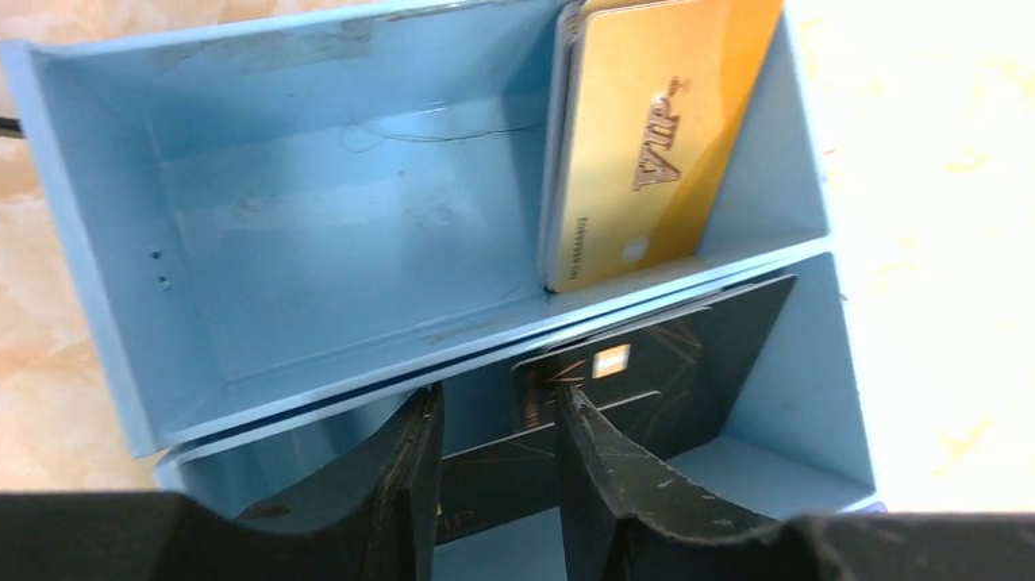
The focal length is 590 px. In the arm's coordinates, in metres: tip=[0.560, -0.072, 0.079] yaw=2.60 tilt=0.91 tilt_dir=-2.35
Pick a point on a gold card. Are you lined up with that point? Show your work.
Gold card: at (668, 54)
Going straight down, the gripper lands at: (494, 399)
Gap right in the picture ≈ 0.038 m
Gap up in the picture ≈ 0.085 m
Picture right, in the arm's axes = (cos(yaw), sin(yaw)) = (cos(2.60), sin(2.60)) = (-0.857, 0.516)
Picture up, in the arm's axes = (-sin(yaw), cos(yaw)) = (-0.516, -0.857)
Move = gap right × picture right + gap up × picture up = 0.038 × (-0.857, 0.516) + 0.085 × (-0.516, -0.857) = (-0.076, -0.053) m
Goal = tip + move = (0.560, -0.072) + (-0.076, -0.053) = (0.484, -0.125) m
Length of the move = √((-0.076)² + (-0.053)²) = 0.093 m
Lined up (within 0.02 m)? 0.093 ≥ 0.02, so no
